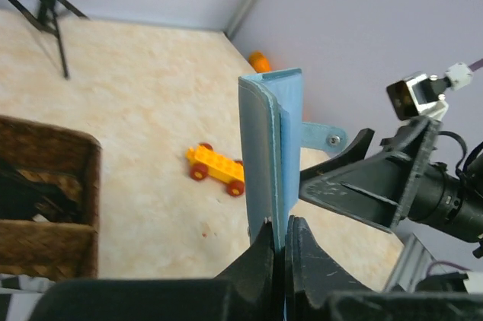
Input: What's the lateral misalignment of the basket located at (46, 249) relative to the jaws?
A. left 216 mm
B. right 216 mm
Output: A
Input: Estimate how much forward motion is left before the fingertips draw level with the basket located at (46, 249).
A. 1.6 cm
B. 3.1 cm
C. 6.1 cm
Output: C
